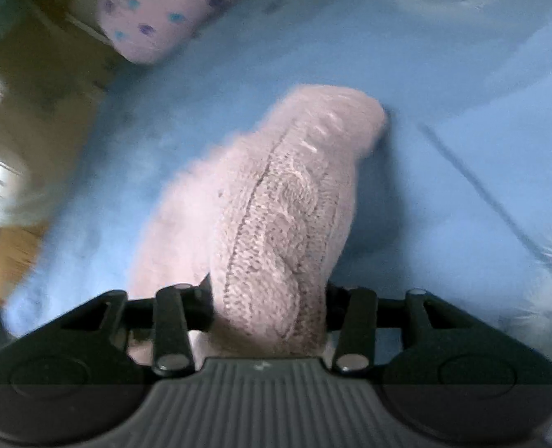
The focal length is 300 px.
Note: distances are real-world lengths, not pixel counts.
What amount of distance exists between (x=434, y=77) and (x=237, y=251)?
0.21 meters

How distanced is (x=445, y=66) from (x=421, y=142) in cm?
7.9

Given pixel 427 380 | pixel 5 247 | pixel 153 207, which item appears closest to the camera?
pixel 427 380

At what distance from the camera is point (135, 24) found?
701 millimetres

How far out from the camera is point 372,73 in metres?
0.25

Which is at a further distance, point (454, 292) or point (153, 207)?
point (153, 207)

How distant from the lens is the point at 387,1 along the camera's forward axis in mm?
274

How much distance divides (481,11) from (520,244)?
21.6 cm

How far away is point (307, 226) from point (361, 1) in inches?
13.98

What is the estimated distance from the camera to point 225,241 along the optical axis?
106 millimetres

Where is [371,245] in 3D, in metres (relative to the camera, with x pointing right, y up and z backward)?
(0.061, -0.014, -0.190)

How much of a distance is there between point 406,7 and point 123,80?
1.41m

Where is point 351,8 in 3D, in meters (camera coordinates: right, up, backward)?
(0.101, 0.273, -0.316)

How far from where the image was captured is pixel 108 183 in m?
0.72

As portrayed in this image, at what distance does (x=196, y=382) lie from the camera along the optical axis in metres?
0.05

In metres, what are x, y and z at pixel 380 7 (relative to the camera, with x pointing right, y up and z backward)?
(0.126, 0.248, -0.277)

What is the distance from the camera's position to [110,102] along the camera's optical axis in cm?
120.4

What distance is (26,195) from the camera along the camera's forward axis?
913 mm

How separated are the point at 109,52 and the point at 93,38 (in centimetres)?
13.5

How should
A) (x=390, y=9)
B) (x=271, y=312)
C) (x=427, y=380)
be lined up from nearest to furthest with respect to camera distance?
(x=427, y=380) < (x=271, y=312) < (x=390, y=9)

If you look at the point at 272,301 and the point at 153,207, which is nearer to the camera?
the point at 272,301

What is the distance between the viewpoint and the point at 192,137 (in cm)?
45.5

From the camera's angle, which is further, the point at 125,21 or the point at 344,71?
the point at 125,21
